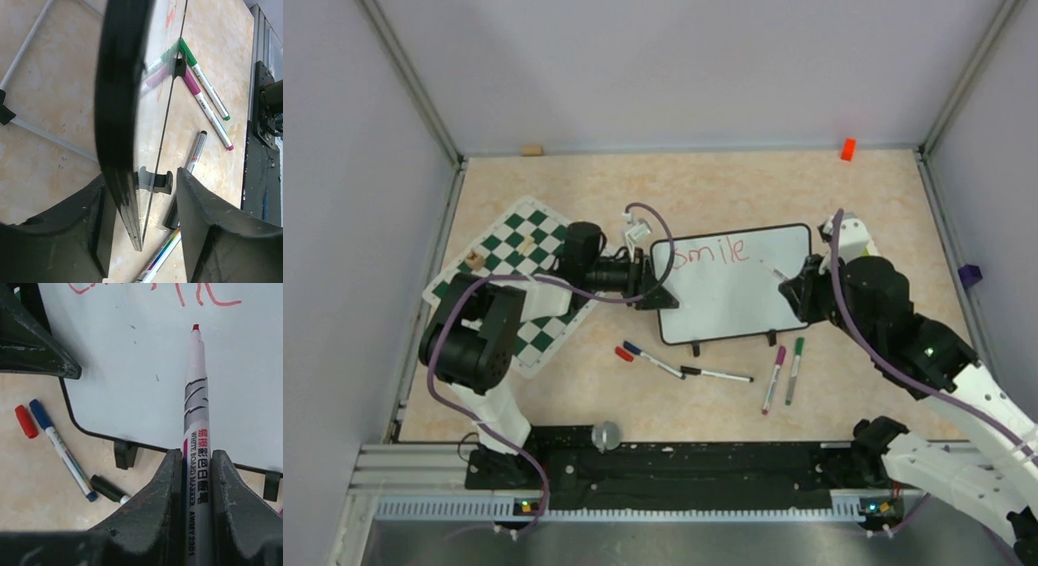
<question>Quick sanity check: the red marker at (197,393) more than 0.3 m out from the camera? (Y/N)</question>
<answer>N.</answer>
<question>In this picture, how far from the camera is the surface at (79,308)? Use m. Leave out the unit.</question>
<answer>0.325</answer>
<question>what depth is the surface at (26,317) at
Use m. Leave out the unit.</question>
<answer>0.319</answer>
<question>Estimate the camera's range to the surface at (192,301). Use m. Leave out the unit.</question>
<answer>0.272</answer>
